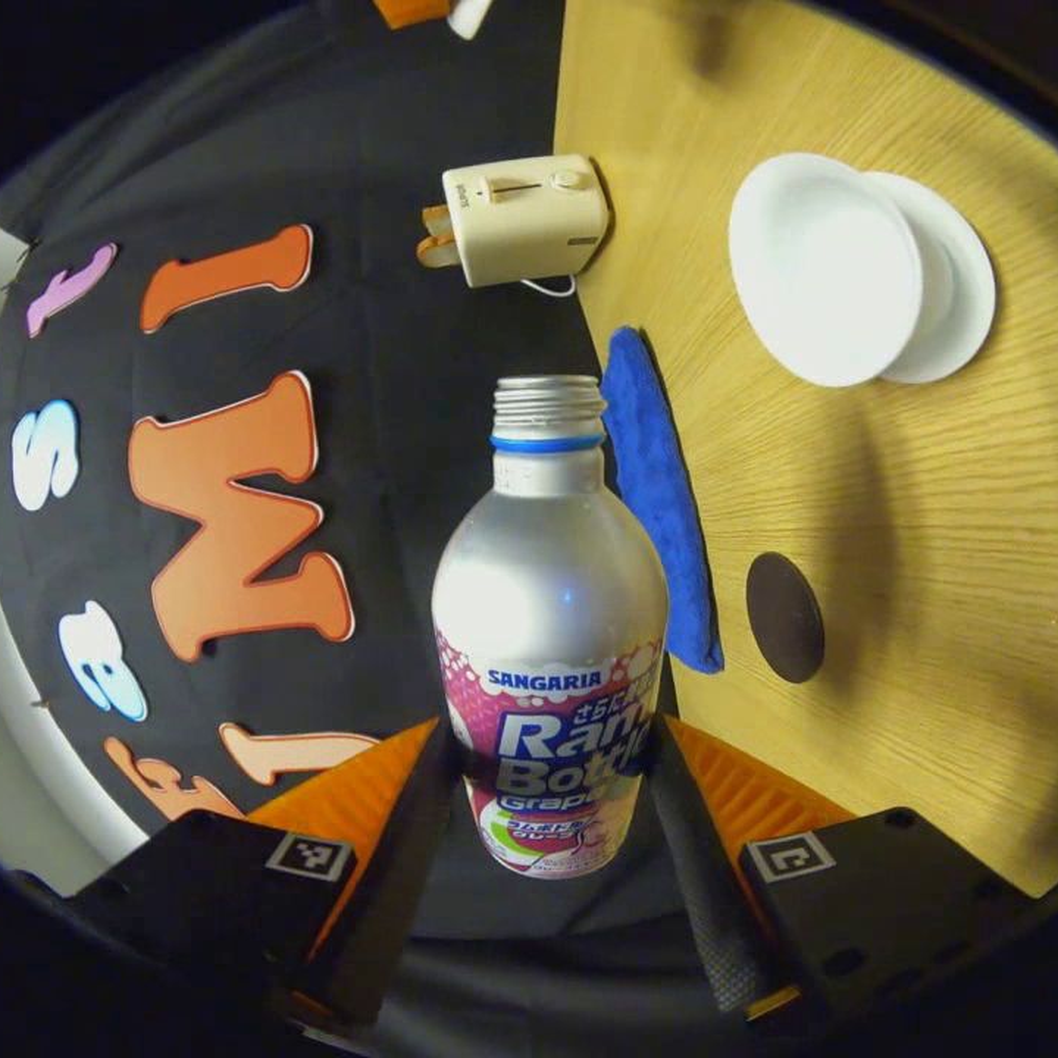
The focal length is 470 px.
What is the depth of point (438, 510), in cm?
48.9
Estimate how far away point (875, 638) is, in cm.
17.0
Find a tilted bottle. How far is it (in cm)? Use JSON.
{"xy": [548, 645], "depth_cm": 9.1}
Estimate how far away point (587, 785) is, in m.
0.108
